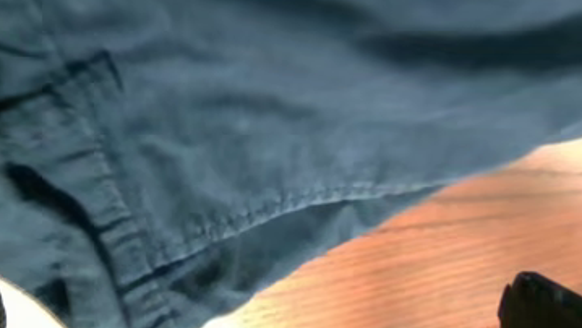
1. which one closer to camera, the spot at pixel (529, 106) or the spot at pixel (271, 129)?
Should be the spot at pixel (271, 129).
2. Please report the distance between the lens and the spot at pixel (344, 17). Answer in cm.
The camera is 15.7 centimetres from the spot at pixel (344, 17).
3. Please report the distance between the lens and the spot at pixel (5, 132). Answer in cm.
It's roughly 13.1 centimetres from the lens.
